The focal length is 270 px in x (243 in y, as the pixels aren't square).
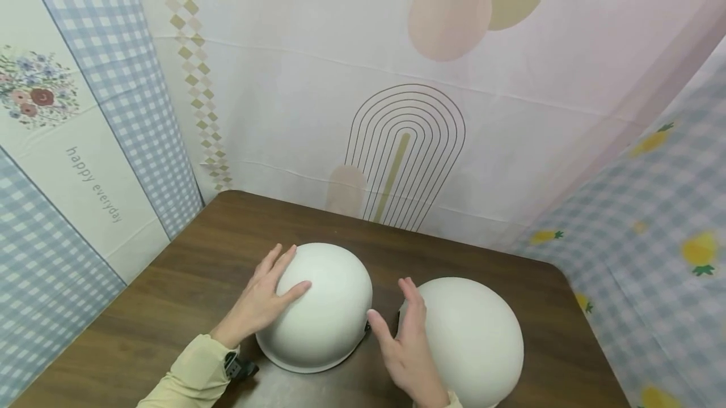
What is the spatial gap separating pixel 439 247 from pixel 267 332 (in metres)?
0.507

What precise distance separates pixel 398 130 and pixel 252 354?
1.799 ft

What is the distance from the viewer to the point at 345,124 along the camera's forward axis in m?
0.584

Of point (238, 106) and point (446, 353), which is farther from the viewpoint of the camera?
point (238, 106)

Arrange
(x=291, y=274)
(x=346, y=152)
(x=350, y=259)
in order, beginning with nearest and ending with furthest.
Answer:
(x=291, y=274), (x=350, y=259), (x=346, y=152)

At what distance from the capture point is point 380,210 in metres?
0.749

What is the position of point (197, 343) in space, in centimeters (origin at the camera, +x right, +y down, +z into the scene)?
(-21.4, 20.3, 35.6)

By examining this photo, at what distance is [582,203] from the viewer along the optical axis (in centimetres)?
63.2

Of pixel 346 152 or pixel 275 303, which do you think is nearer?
pixel 275 303

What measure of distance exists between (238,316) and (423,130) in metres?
0.501

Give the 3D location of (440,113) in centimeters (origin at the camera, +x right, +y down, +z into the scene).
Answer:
(15.8, -20.0, 53.9)

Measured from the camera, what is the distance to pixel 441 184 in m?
0.653

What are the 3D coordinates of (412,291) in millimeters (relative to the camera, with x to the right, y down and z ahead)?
(79, 147, 415)

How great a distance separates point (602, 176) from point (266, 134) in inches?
29.34

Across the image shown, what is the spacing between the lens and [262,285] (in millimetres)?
414

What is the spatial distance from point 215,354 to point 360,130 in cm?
49.9

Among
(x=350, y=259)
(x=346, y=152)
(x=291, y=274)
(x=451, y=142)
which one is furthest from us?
(x=346, y=152)

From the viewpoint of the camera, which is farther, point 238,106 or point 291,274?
point 238,106

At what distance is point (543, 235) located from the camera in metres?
0.715

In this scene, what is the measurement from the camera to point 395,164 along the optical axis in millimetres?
643

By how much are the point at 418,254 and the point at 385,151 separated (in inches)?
12.76

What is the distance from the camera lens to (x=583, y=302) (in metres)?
0.675

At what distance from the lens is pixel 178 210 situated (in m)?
0.613
